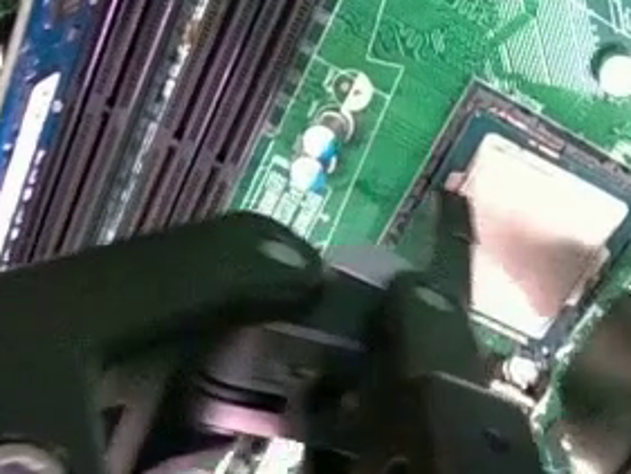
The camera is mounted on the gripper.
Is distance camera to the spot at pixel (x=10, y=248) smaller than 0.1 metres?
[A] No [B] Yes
A
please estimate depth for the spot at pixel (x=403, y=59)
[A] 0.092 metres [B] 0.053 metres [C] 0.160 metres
C
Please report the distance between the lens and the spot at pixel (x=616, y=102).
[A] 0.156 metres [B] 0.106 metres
A
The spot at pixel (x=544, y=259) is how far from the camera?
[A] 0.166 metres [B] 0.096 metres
A
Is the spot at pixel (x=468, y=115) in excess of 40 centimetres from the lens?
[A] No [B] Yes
A
